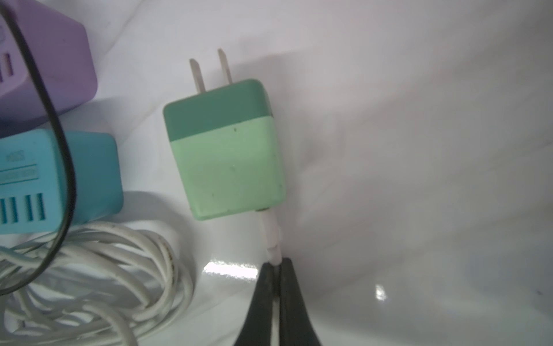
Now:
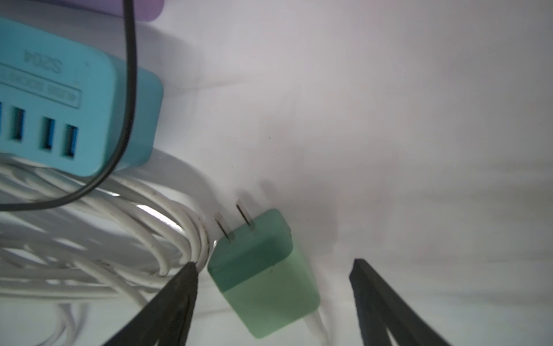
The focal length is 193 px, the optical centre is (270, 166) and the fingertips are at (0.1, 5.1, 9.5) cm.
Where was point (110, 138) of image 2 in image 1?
[64, 190]
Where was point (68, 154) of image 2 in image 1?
[43, 216]
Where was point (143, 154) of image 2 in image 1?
[113, 199]
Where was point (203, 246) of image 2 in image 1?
[167, 263]
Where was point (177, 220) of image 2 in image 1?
[136, 244]
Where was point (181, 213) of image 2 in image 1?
[139, 236]
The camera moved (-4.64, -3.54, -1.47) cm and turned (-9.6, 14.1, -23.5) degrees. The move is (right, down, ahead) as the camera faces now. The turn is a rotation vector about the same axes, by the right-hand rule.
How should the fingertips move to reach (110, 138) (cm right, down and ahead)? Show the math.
In image 1: (64, 190)
Lens distortion: small
Without the rotation = (64, 190) rotated by (9.6, -14.1, 23.5) degrees = (-69, 26)
Parallax in x = -69 - 110 = -179 px
Pixels from centre = -69 - 270 = -339 px
Depth = (focal length * move right - pixels from centre * move ahead) / parallax = (193 * (-4.64) - (-339) * (-1.47)) / (-179) = (-895.52 - 498.33) / (-179) = -1393.85 / (-179) = 7.8 cm
Right of the camera = (x - centre x) * depth / focal length = (110 - 270) * 7.8 / 193 = -6.5 cm
Down from the camera = (y - centre y) * depth / focal length = (138 - 166) * 7.8 / 193 = -1.1 cm
Offset = (right, down, depth) - fingertips = (-6.5, -1.1, 7.8) - (0.1, 5.1, 9.5) = (-6.6, -6.2, -1.7) cm
Between the fingers? no
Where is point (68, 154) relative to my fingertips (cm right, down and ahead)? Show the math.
In image 1: (43, 216)
Lens distortion: small
Without the rotation = (43, 216) rotated by (9.6, -14.1, 23.5) degrees = (-121, 47)
Parallax in x = -121 - 68 = -189 px
Pixels from centre = -121 - 270 = -391 px
Depth = (focal length * move right - pixels from centre * move ahead) / parallax = (193 * (-4.64) - (-391) * (-1.47)) / (-189) = (-895.52 - 574.77) / (-189) = -1470.29 / (-189) = 7.8 cm
Right of the camera = (x - centre x) * depth / focal length = (68 - 270) * 7.8 / 193 = -8.2 cm
Down from the camera = (y - centre y) * depth / focal length = (154 - 166) * 7.8 / 193 = -0.5 cm
Offset = (right, down, depth) - fingertips = (-8.2, -0.5, 7.8) - (0.1, 5.1, 9.5) = (-8.3, -5.6, -1.7) cm
Between the fingers? no
